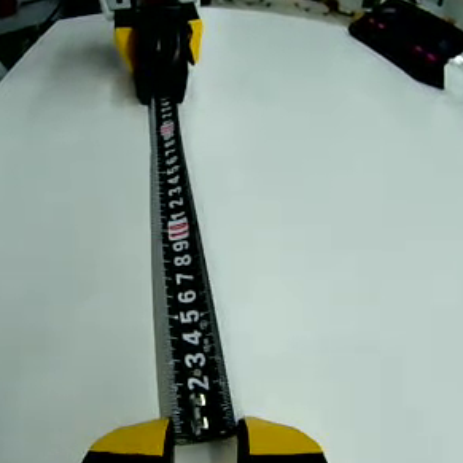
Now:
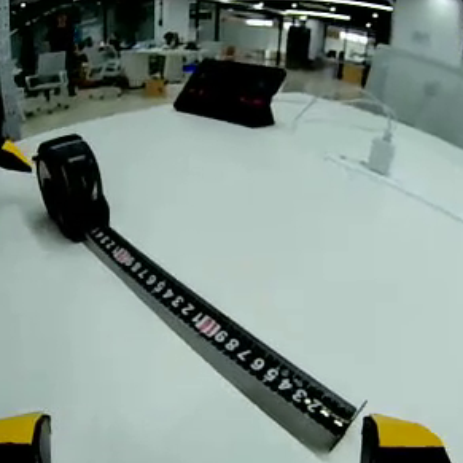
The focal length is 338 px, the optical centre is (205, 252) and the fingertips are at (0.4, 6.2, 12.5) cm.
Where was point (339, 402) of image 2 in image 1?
[225, 401]
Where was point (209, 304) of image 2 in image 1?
[196, 210]
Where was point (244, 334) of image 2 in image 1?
[199, 257]
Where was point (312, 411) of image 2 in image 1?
[192, 388]
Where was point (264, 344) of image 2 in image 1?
[208, 281]
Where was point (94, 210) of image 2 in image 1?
[170, 75]
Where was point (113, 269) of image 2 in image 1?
[151, 140]
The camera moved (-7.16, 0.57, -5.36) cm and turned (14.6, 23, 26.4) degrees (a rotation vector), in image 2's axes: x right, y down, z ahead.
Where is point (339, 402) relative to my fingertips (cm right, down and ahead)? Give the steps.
Match in image 1: (225, 401)
Lens distortion: too large to triangulate
Estimated depth: about 15.1 cm
Right of the camera: about 6.8 cm
Down from the camera: about 7.7 cm
From the fingertips = (right, down, depth) - fingertips = (6.8, 7.7, 15.1) - (0.4, 6.2, 12.5) = (6.4, 1.5, 2.6) cm
If I closed now, would that point be between the fingertips? no
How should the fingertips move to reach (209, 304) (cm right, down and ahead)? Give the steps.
Match in image 1: (196, 210)
Lens distortion: small
Corrected for the turn = (196, 210) rotated by (-14.6, -23, -26.4) degrees = (55, 338)
Parallax in x = 55 - 209 = -154 px
Pixels from centre = 55 - 205 = -150 px
Depth = (focal length * move right - pixels from centre * move ahead) / parallax = (338 * (-7.16) - (-150) * (-5.36)) / (-154) = (-2420.08 - 804) / (-154) = -3224.08 / (-154) = 20.9 cm
Right of the camera = (x - centre x) * depth / focal length = (209 - 205) * 20.9 / 338 = 0.2 cm
Down from the camera = (y - centre y) * depth / focal length = (304 - 252) * 20.9 / 338 = 3.2 cm
From the fingertips = (right, down, depth) - fingertips = (0.2, 3.2, 20.9) - (0.4, 6.2, 12.5) = (-0.2, -3.0, 8.4) cm
If I closed now, would that point be between the fingertips? no
